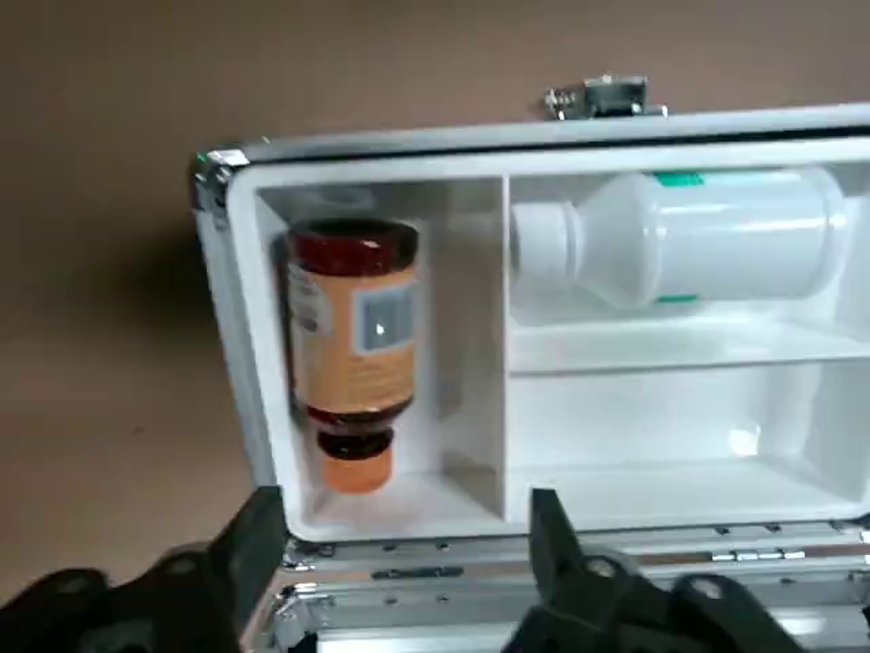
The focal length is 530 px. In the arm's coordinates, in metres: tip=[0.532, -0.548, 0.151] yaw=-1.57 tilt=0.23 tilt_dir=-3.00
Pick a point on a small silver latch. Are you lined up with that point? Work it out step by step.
Small silver latch: at (608, 95)
Going straight down, the gripper lands at: (414, 401)
Gap right in the picture ≈ 0.058 m
Gap up in the picture ≈ 0.113 m
Picture right, in the arm's axes = (cos(yaw), sin(yaw)) = (cos(-1.57), sin(-1.57)) = (0.001, -1.000)
Picture up, in the arm's axes = (-sin(yaw), cos(yaw)) = (1.000, 0.001)
Move = gap right · picture right + gap up · picture up = 0.058 · (0.001, -1.000) + 0.113 · (1.000, 0.001) = (0.113, -0.058) m
Target = tip + move = (0.532, -0.548) + (0.113, -0.058) = (0.645, -0.606) m
Length of the move = √(0.113² + (-0.058)²) = 0.127 m
Lined up (within 0.02 m)? 0.127 ≥ 0.02, so no
